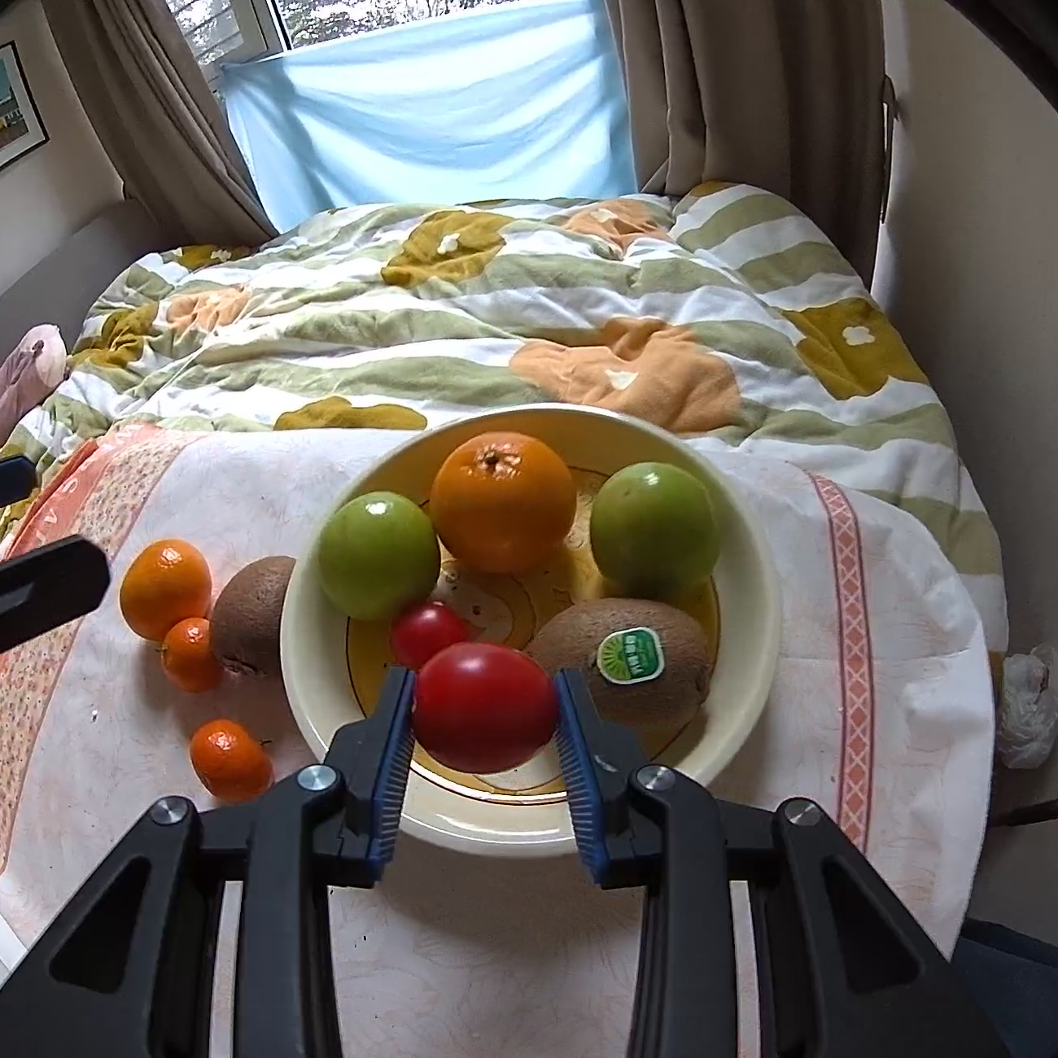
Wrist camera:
Operator: In standard image pixel coordinates, would the check x(the kiwi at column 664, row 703) > x(the round red tomato at column 483, row 703) pass?
A) no
B) yes
Robot: B)
Operator: Suppose the round red tomato at column 483, row 703 gets carried past the kiwi to its far side. Would it go left or right across the image?
A) left
B) right
Robot: B)
